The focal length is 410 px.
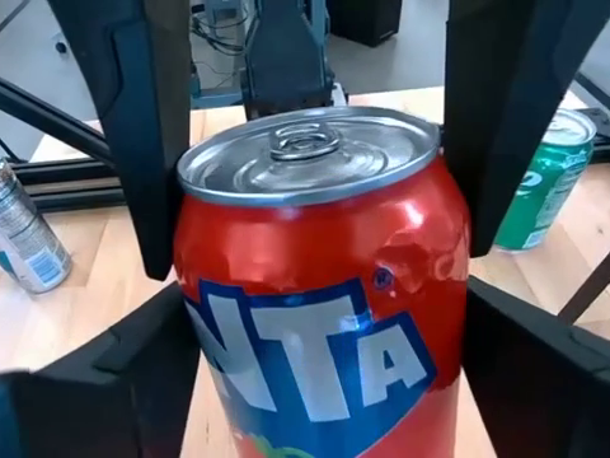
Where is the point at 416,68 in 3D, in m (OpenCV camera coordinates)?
(0.590, -0.859, 2.225)

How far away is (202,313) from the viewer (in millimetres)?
79

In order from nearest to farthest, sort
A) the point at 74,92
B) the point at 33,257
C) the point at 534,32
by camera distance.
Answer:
the point at 534,32 → the point at 33,257 → the point at 74,92

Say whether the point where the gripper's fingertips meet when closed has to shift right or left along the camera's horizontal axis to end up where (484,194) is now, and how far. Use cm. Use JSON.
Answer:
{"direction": "right", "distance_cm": 3.2}

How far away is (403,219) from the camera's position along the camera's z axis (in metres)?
0.072

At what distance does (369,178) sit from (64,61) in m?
2.906

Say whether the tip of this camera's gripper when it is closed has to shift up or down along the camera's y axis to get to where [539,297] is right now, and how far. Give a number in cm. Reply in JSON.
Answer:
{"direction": "down", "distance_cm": 4.1}

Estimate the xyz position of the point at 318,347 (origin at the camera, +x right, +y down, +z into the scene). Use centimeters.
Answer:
(0.2, 2.1, 7.5)

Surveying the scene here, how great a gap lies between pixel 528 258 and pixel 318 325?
382 mm

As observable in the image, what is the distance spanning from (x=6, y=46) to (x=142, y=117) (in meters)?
3.376

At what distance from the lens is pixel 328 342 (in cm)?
7.4

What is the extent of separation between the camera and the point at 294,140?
89 mm

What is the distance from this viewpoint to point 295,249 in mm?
70

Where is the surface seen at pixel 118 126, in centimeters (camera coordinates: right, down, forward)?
(-3.4, -1.9, 7.3)

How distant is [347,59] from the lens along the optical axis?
2.329 metres

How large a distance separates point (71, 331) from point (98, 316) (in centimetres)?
2.5

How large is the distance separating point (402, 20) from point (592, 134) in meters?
2.668

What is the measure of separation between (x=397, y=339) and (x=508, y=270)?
1.156ft

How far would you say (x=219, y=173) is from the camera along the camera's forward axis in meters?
0.079

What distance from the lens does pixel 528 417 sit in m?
0.076

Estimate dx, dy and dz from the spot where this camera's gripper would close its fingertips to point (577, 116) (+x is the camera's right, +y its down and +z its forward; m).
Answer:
(0.207, -0.106, 0.219)

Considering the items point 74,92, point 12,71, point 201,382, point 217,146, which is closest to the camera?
point 217,146

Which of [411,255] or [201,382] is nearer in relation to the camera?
[411,255]

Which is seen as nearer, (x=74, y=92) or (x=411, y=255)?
(x=411, y=255)

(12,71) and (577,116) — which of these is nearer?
(577,116)

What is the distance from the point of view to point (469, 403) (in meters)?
0.306

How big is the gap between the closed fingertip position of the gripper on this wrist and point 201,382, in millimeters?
252
